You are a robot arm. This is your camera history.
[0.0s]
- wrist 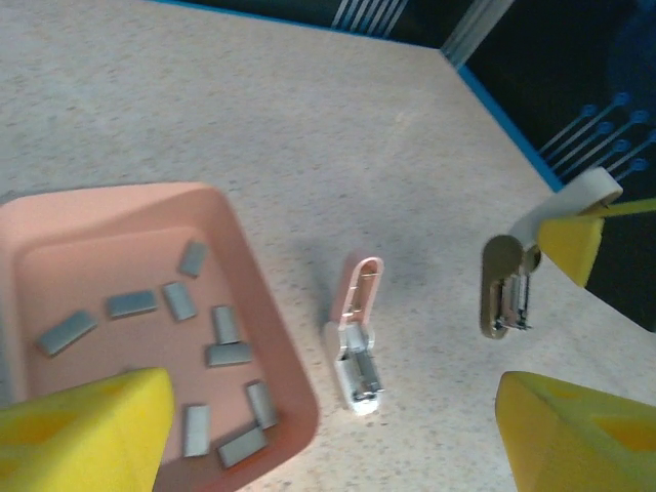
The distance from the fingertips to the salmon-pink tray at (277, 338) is 0.155 m.
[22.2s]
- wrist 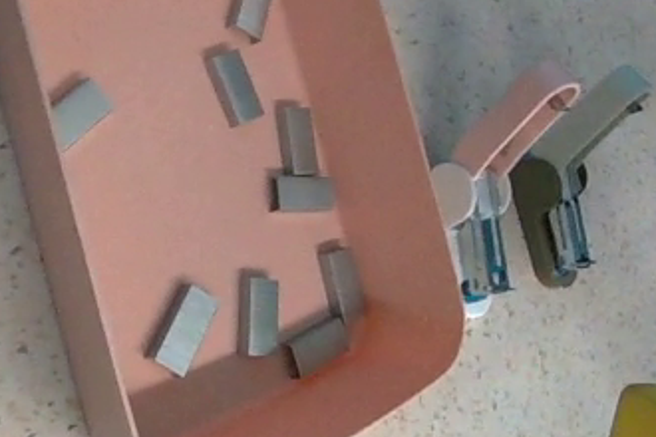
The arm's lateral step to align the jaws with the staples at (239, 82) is 0.020 m left.
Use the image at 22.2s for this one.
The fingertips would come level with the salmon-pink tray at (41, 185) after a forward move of 0.111 m.
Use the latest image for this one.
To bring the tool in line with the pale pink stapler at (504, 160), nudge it right.
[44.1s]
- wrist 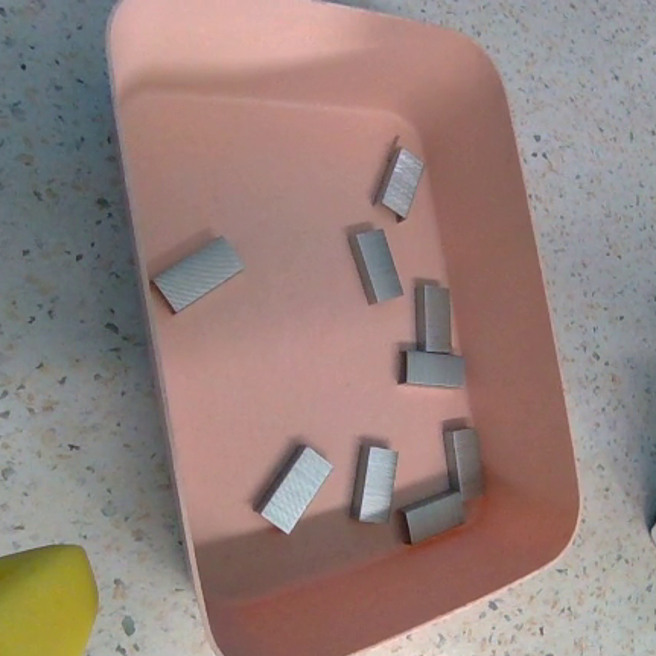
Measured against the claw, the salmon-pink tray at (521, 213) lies right.
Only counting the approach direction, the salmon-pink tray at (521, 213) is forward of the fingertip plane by 0.139 m.
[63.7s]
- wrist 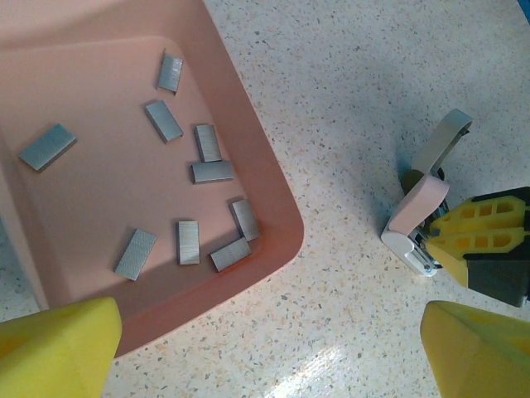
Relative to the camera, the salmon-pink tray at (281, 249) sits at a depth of 0.195 m.
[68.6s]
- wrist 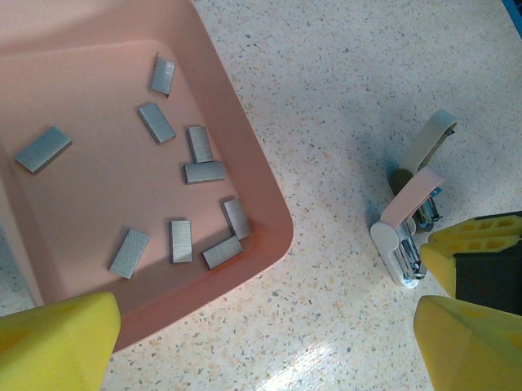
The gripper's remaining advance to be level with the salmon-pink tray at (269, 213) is 0.107 m.
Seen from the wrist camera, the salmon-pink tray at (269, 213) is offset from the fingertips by 0.002 m right.
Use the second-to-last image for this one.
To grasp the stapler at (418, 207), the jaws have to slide right.
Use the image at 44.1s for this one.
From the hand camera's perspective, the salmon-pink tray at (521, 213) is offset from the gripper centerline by 0.026 m up.
